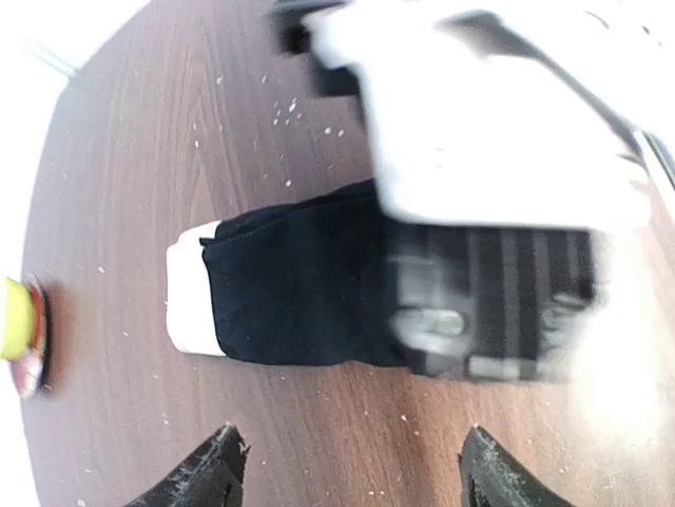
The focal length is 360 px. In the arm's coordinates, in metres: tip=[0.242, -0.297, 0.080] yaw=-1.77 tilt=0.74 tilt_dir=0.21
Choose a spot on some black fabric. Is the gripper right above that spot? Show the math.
Black fabric: at (296, 269)
Going straight down, the gripper lands at: (403, 408)
Offset right in the image: about -0.052 m
Offset up in the image: about 0.069 m
Image right, in the arm's axes = (cos(yaw), sin(yaw)) = (cos(-1.77), sin(-1.77)) = (-0.198, -0.980)
Image up, in the arm's axes = (-sin(yaw), cos(yaw)) = (0.980, -0.198)
Move = offset right * image right + offset up * image up = -0.052 * (-0.198, -0.980) + 0.069 * (0.980, -0.198) = (0.078, 0.037) m
Goal = tip + move = (0.242, -0.297) + (0.078, 0.037) = (0.320, -0.260) m
Length of the move = sqrt(0.078^2 + 0.037^2) = 0.086 m
Lined up (within 0.02 m)? 0.086 >= 0.02, so no
